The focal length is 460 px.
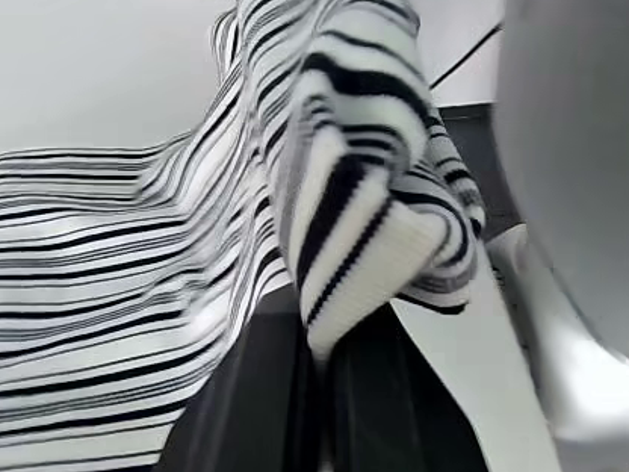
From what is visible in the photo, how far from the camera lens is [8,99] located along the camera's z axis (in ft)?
1.234

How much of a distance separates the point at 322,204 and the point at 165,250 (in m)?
0.174

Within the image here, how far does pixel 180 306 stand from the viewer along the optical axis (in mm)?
195

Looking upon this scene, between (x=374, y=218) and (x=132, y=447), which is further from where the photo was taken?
(x=132, y=447)

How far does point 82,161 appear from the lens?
0.272 m

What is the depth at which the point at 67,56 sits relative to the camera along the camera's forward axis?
42.0 cm

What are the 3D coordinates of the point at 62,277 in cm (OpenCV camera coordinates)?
(-11.5, 2.0, 21.7)

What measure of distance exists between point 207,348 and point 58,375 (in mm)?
58

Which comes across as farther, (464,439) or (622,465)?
(622,465)

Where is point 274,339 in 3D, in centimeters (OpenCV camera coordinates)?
(-0.6, 1.5, 6.4)

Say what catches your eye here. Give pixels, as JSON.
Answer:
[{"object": "T-shirt", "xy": [366, 204]}]

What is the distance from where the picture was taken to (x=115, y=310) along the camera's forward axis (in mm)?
199

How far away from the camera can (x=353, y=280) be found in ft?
0.205

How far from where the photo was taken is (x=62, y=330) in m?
0.196

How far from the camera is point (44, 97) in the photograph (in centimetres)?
37.3

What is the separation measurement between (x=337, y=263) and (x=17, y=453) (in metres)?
0.165

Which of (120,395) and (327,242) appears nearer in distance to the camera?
(327,242)
